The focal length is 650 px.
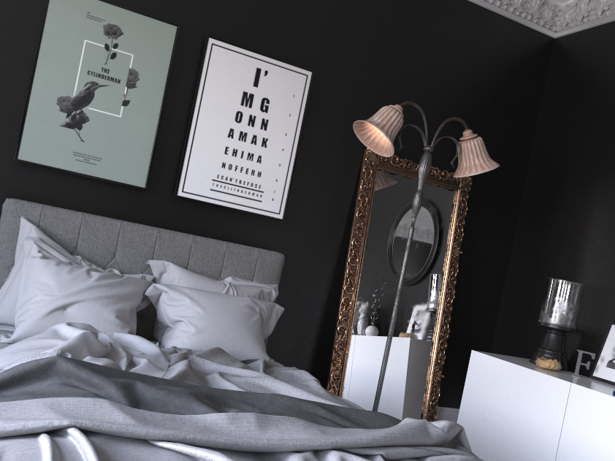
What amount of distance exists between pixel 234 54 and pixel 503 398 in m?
2.91

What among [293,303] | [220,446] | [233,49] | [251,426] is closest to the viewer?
[220,446]

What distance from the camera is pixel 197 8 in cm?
429

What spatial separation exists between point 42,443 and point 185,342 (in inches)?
71.9

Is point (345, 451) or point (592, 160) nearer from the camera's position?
point (345, 451)

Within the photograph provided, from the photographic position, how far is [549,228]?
5.14 metres

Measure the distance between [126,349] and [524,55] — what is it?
13.5ft

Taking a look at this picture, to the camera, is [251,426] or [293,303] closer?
[251,426]

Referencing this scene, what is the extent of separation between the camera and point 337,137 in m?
4.75

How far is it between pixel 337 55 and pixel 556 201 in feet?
6.78

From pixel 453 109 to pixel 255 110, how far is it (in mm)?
1672

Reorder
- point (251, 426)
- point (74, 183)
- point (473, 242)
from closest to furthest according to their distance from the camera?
point (251, 426)
point (74, 183)
point (473, 242)

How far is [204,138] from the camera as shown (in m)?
4.30

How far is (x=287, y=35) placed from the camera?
456 centimetres

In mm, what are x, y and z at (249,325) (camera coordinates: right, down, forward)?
(-339, 554, 3756)

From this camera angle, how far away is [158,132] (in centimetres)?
422

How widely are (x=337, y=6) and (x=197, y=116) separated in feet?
4.40

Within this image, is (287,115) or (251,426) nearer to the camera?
(251,426)

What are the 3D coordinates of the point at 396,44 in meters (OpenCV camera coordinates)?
(0.66, -1.38, 4.91)

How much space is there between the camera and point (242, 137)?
4.40m

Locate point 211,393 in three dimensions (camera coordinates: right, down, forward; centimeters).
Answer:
(-36, 61, 240)

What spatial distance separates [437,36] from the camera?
16.6 ft

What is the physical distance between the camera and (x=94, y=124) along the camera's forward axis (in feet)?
13.1
